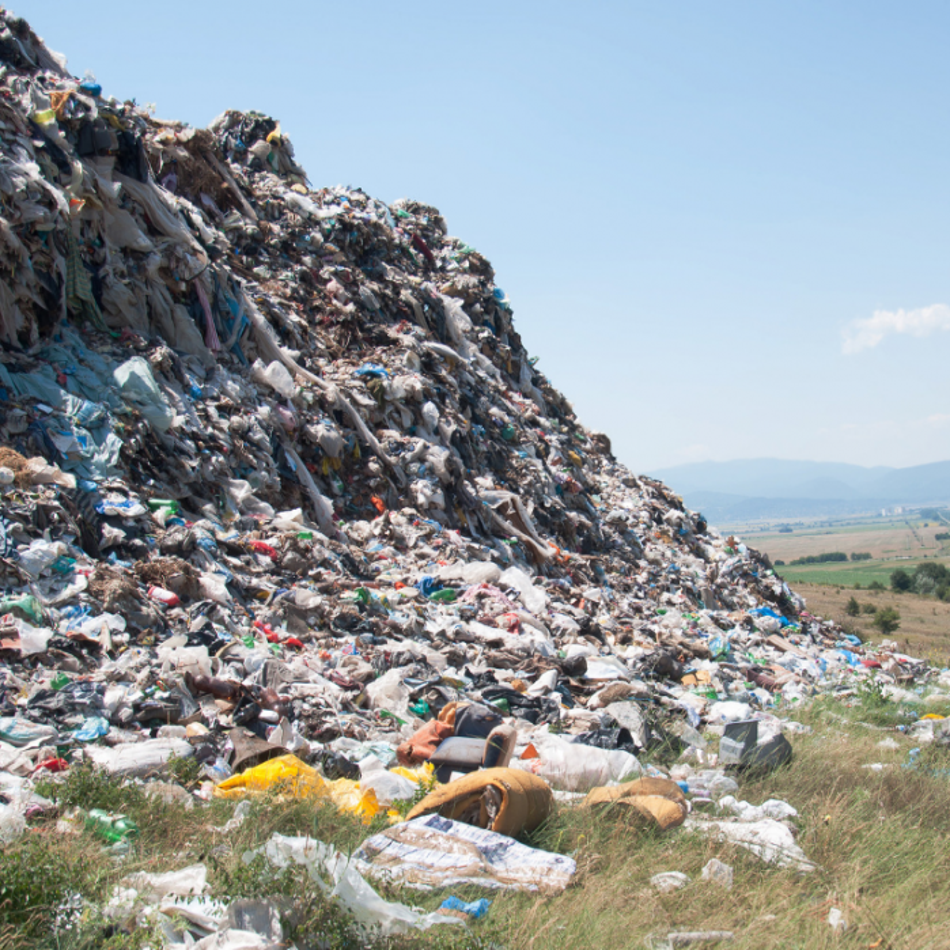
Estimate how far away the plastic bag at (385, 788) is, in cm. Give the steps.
Edges: (362, 775), (411, 798)
Actual span ≈ 29.8 cm
Apparent span = sqrt((411 - 362)^2 + (798 - 775)^2) = 54 px
Focal length ≈ 790 px
Distance from the camera = focal length * actual span / apparent span = 790 * 29.8 / 54 = 436.0 cm
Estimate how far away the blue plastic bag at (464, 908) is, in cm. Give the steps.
Edges: (439, 905), (489, 909)
Actual span ≈ 19.2 cm
Apparent span = sqrt((489 - 439)^2 + (909 - 905)^2) = 50 px
Distance from the camera = focal length * actual span / apparent span = 790 * 19.2 / 50 = 303.4 cm
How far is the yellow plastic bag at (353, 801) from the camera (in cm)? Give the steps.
Edges: (326, 785), (380, 810)
Actual span ≈ 31.4 cm
Apparent span = sqrt((380 - 326)^2 + (810 - 785)^2) = 60 px
Distance from the camera = focal length * actual span / apparent span = 790 * 31.4 / 60 = 413.4 cm
